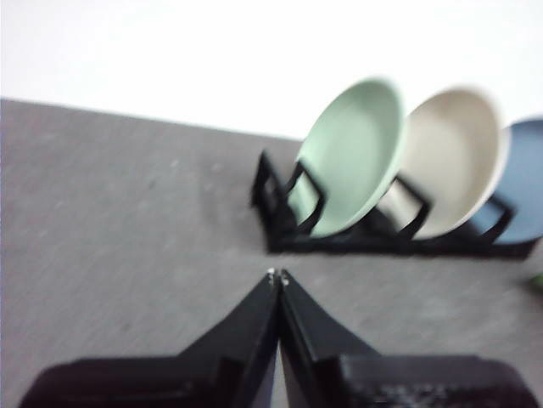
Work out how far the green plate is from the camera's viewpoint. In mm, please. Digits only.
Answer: 483
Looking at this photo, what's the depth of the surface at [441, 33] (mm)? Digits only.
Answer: 781
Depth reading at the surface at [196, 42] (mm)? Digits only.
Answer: 683
